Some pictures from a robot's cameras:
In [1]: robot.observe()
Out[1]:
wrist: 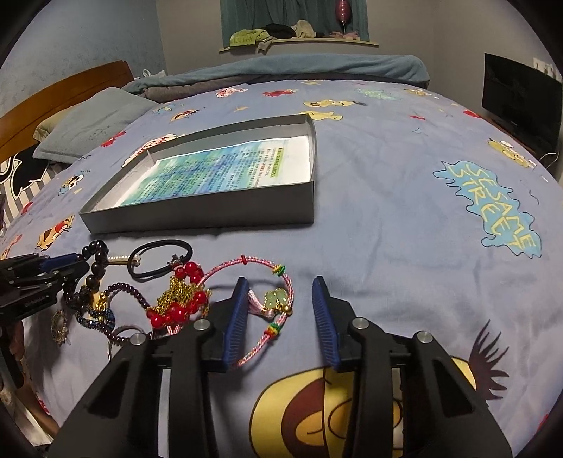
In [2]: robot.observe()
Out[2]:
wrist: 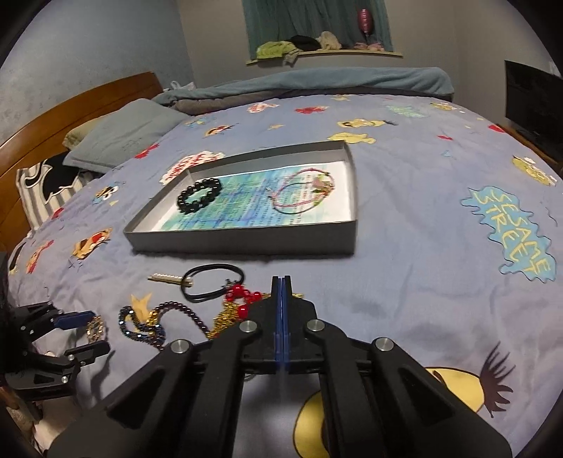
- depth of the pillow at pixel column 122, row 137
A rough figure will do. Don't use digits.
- seven hundred forty millimetres
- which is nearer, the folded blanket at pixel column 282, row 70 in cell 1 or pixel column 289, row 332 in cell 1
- pixel column 289, row 332 in cell 1
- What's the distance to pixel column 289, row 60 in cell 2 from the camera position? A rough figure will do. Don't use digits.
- one thousand six hundred sixty-five millimetres
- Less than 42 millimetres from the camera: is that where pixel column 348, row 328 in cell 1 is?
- no
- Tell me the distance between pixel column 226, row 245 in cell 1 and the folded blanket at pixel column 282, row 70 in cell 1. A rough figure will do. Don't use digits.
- one thousand one hundred fifteen millimetres
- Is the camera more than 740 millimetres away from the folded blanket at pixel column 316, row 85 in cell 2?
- yes
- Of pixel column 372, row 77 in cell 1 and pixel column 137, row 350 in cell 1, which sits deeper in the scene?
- pixel column 372, row 77 in cell 1
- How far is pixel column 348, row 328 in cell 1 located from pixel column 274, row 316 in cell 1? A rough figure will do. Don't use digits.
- forty-eight millimetres
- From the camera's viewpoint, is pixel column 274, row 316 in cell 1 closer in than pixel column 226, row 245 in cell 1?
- yes
